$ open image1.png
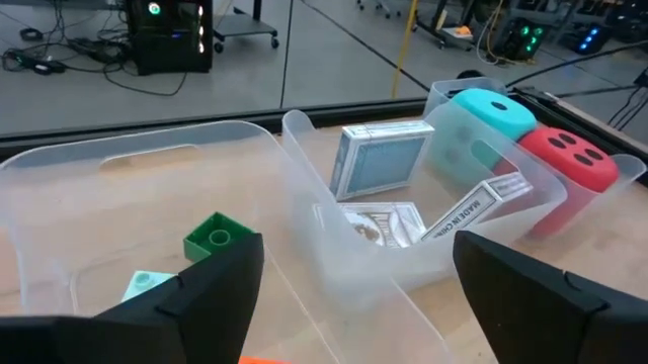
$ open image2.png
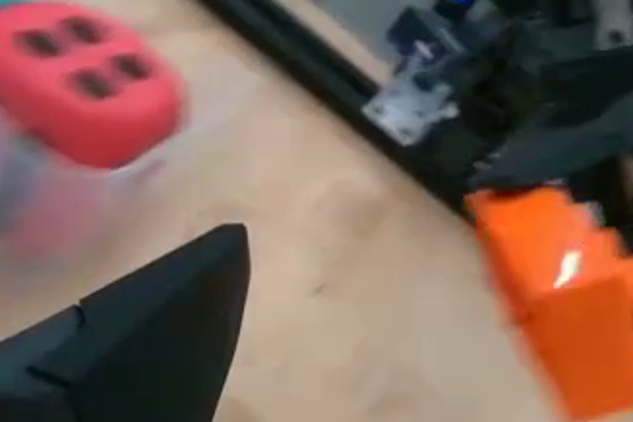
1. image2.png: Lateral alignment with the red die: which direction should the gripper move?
left
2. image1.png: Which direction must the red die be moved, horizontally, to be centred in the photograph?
left
